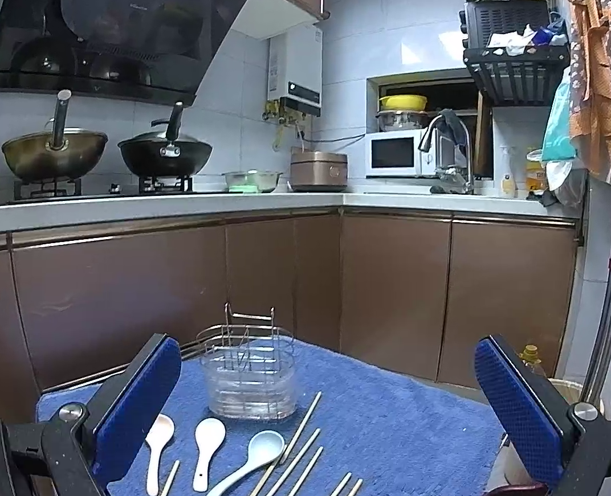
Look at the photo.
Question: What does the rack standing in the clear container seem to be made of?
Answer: Metal wire

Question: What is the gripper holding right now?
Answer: Nothing

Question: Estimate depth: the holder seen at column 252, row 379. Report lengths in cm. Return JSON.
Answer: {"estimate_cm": 48.5}

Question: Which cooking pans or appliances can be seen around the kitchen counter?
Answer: Two woks, a rice cooker and a microwave

